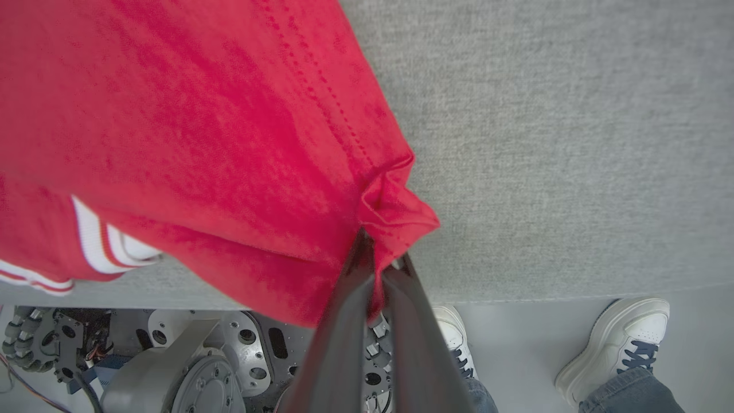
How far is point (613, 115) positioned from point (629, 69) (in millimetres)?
14

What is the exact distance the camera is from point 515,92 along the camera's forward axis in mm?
86

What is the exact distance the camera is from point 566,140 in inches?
3.63

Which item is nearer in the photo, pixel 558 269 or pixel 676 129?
pixel 676 129

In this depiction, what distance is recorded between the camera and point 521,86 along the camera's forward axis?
0.085 m

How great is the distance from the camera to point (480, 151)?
0.310 ft

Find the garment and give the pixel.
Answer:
(199, 144)

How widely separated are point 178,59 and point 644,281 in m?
0.199

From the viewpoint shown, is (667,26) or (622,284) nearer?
(667,26)

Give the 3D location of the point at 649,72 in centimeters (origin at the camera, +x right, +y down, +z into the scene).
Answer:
(8.7, -4.1, 8.2)

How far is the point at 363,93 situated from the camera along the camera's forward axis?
0.090 meters

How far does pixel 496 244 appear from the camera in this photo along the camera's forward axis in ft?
0.366

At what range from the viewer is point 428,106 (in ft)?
0.291

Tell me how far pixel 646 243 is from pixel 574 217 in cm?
3.5

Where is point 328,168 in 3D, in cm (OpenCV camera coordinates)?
(-1.3, -1.3, 10.1)

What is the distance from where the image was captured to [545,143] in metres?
0.093

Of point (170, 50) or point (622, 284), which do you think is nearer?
point (170, 50)

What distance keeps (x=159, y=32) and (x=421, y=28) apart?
0.270 ft
